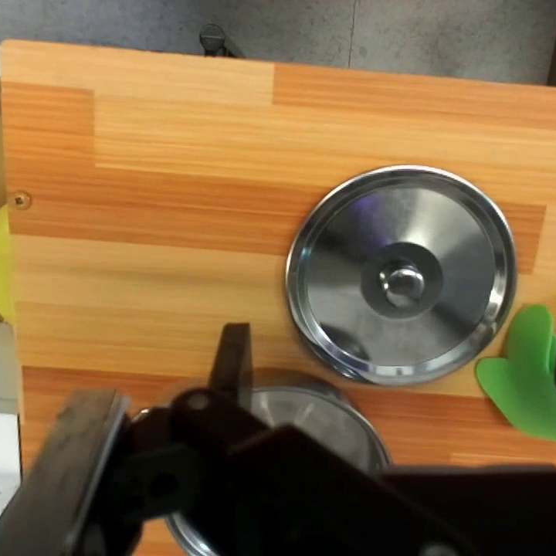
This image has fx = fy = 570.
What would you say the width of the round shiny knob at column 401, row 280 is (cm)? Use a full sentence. The width across the round shiny knob at column 401, row 280 works out to 1.8 centimeters.
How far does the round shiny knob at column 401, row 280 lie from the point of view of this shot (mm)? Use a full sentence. In this image, the depth of the round shiny knob at column 401, row 280 is roughly 243 millimeters.
